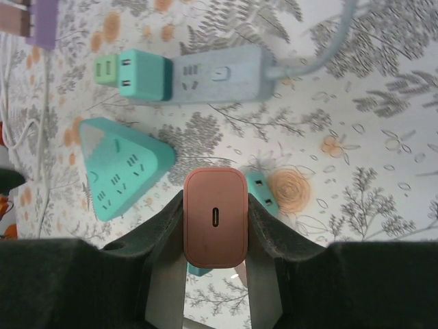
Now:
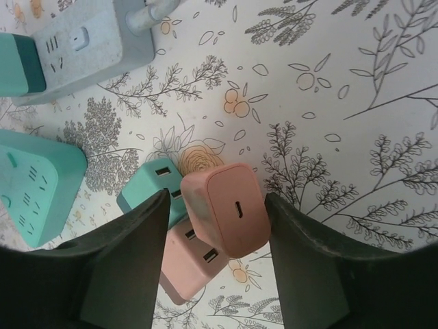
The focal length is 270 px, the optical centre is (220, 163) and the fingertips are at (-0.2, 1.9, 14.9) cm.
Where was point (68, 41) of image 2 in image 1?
[209, 72]
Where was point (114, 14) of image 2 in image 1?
[259, 66]
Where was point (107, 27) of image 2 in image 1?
[249, 72]
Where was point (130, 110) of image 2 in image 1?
[234, 130]
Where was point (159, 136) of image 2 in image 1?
[255, 155]
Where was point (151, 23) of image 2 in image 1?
[282, 78]
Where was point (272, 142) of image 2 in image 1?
[355, 180]
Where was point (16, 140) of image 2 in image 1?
[119, 130]
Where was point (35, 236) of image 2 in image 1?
[108, 211]
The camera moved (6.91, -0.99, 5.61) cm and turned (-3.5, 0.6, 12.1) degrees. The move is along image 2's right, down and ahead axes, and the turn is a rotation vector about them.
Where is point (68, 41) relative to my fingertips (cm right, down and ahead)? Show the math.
Match in image 1: (209, 72)
Lens distortion: small
With the camera's turn undone = (209, 72) rotated by (3.5, -0.6, -12.1) degrees = (185, 58)
Parallax in x = 185 - 68 = 117 px
Pixels from centre = 185 - 220 = -35 px
Depth = (focal length * move right - pixels from centre * move ahead) / parallax = (270 * 6.91 - (-35) * 5.61) / 117 = (1865.7 - (-196.35)) / 117 = 2062.05 / 117 = 17.6 cm
Right of the camera: about -10.0 cm
Down from the camera: about -8.1 cm
From the fingertips = (right, down, depth) - fingertips = (-10.0, -8.1, 17.6) - (-0.2, 1.9, 14.9) = (-9.8, -10.0, 2.7) cm
Between the fingers? no
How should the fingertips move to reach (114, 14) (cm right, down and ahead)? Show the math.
Match in image 1: (259, 66)
Lens distortion: small
With the camera's turn undone = (259, 66) rotated by (3.5, -0.6, -12.1) degrees = (234, 41)
Parallax in x = 234 - 114 = 120 px
Pixels from centre = 234 - 220 = 14 px
Depth = (focal length * move right - pixels from centre * move ahead) / parallax = (270 * 6.91 - 14 * 5.61) / 120 = (1865.7 - 78.54) / 120 = 1787.16 / 120 = 14.9 cm
Right of the camera = (x - centre x) * depth / focal length = (114 - 220) * 14.9 / 270 = -5.8 cm
Down from the camera = (y - centre y) * depth / focal length = (14 - 163) * 14.9 / 270 = -8.2 cm
From the fingertips = (right, down, depth) - fingertips = (-5.8, -8.2, 14.9) - (-0.2, 1.9, 14.9) = (-5.6, -10.1, 0.0) cm
Between the fingers? no
